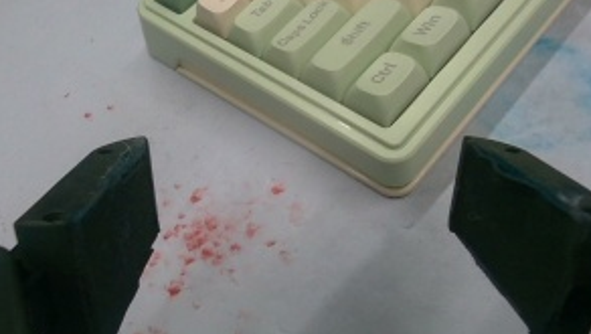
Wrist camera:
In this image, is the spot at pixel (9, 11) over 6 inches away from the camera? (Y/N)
Y
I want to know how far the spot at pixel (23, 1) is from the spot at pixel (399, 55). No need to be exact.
10 inches
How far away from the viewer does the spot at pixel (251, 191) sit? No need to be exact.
6 inches
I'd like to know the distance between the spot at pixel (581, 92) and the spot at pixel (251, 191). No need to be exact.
5 inches
